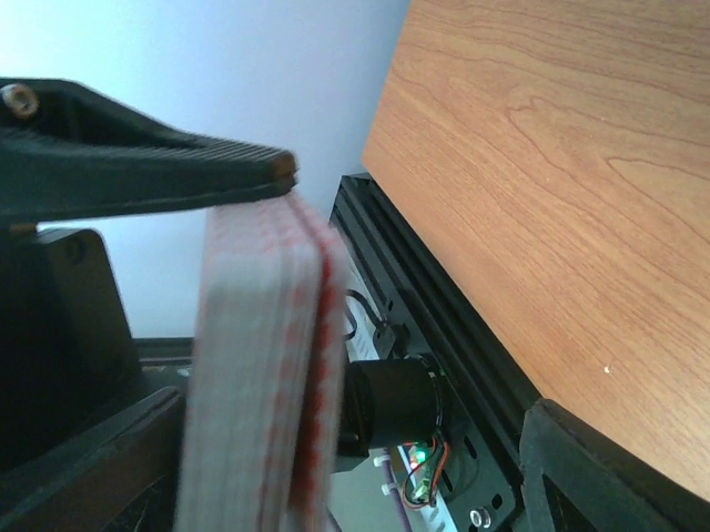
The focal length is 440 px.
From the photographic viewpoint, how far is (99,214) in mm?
67

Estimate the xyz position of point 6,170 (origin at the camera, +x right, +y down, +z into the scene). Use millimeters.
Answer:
(-50, -14, 62)

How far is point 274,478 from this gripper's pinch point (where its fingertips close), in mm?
51

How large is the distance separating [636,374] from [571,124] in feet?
0.430

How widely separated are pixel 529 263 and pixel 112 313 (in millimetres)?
215

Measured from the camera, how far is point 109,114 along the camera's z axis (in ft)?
0.313

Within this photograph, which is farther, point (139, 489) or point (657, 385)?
point (657, 385)

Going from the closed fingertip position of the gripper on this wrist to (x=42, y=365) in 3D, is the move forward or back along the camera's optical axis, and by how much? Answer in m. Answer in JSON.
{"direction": "forward", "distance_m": 0.019}

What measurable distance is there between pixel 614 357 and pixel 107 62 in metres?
0.467

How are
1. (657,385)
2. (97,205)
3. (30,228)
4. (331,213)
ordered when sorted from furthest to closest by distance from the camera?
1. (331,213)
2. (657,385)
3. (30,228)
4. (97,205)

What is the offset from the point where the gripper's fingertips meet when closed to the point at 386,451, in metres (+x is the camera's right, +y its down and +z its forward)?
(0.027, 0.136, 0.300)

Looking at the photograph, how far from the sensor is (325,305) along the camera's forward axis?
42mm

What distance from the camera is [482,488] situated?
27.1 centimetres

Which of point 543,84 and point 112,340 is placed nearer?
point 112,340

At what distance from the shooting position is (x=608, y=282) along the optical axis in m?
0.208

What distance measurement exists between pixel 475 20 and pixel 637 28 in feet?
0.448

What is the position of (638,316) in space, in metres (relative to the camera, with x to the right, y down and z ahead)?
(0.127, 0.023, 0.194)

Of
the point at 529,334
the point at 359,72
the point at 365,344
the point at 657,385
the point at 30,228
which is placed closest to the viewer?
the point at 30,228

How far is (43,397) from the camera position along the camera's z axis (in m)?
0.113

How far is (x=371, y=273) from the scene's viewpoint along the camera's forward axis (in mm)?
454

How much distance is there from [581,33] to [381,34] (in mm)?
272

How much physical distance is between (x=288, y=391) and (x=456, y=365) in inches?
11.22

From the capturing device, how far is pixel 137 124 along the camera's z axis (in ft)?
0.305

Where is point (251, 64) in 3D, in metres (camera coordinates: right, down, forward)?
(-0.105, -0.203, 0.437)

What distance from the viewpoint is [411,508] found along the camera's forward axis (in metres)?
0.350

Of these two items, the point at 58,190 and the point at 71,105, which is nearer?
the point at 58,190

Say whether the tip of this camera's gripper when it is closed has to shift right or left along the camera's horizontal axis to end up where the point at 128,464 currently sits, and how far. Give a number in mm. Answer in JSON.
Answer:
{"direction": "left", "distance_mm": 39}
